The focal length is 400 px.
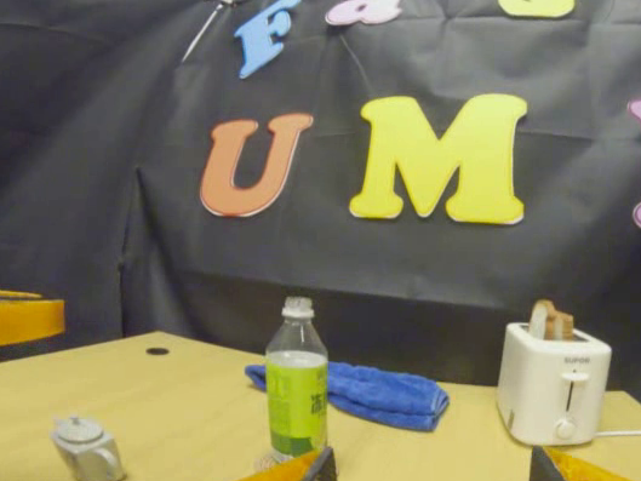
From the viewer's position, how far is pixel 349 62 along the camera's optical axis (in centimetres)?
93.0

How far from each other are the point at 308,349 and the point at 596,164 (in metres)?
0.60

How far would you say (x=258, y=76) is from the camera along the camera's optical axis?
1.12 metres

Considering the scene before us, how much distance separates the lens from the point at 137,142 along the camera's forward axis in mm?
1261

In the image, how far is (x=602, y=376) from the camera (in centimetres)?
34.6

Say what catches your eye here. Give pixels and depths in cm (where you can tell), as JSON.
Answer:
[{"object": "white toaster", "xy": [555, 383], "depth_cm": 36.8}, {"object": "blue towel", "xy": [378, 393], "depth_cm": 55.8}, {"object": "green-labelled water bottle", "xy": [297, 385]}, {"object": "teapot", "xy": [86, 452]}]

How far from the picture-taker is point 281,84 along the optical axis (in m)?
1.05

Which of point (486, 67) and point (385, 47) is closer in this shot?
point (486, 67)

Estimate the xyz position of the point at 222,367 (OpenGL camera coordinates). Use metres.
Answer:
(-0.219, -0.285, -0.754)

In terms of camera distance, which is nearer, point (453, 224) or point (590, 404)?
point (590, 404)

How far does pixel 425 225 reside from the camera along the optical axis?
0.73 meters

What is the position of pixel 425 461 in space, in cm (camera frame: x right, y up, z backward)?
(10.8, -29.7, -37.9)

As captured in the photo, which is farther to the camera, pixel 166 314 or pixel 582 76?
pixel 166 314

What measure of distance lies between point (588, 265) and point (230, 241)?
32.44 inches

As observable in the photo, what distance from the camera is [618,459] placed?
28.9 centimetres

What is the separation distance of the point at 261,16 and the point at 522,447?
5.269 ft

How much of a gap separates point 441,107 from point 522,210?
1.035 ft

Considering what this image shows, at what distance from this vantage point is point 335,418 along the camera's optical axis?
0.52m
